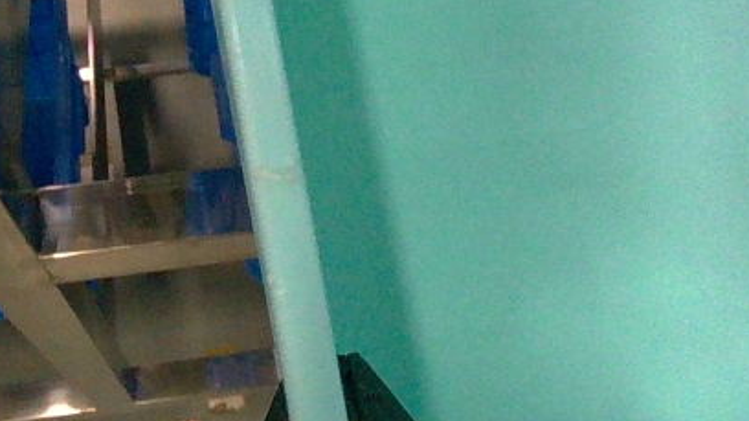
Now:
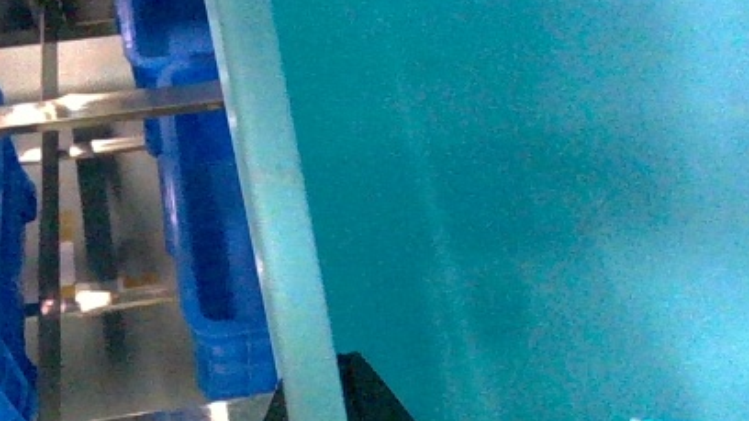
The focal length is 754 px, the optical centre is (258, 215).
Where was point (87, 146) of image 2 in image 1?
[128, 68]
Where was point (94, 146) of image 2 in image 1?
[135, 69]
